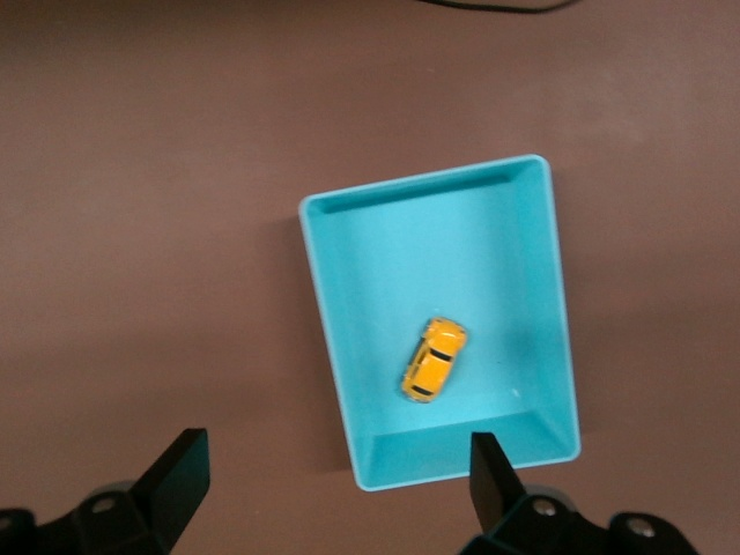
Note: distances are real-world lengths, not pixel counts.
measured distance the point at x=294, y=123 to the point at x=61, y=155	284 mm
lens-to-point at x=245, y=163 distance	531 mm
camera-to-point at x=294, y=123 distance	523 mm
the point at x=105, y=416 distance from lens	582 mm
